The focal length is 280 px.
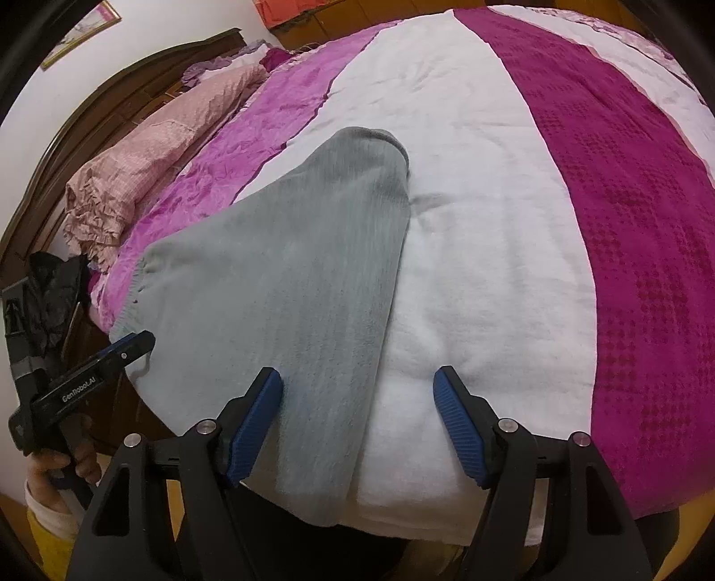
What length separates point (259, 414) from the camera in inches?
3.44

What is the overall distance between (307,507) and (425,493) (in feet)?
0.162

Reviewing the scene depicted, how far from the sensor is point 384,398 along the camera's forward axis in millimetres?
106

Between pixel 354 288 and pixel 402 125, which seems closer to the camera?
pixel 354 288

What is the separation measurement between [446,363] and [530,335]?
0.115 ft

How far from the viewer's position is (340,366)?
0.372ft

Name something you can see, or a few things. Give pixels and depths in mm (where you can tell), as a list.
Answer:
- pants [277, 277]: 152 mm
- dark headboard [134, 90]

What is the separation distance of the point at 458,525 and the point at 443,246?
12.4 cm

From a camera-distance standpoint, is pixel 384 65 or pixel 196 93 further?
pixel 196 93

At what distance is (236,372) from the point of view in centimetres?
13.5

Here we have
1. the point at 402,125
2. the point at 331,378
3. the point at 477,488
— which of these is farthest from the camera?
the point at 402,125

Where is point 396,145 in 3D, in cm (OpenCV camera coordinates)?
(2.6, -9.9, 15.5)

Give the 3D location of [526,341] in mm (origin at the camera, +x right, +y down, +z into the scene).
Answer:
(64, 16, 89)

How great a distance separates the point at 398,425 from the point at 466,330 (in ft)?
0.150

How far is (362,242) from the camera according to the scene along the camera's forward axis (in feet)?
0.451

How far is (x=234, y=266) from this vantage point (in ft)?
0.579

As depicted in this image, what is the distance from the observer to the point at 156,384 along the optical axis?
159mm

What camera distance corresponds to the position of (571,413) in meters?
0.069
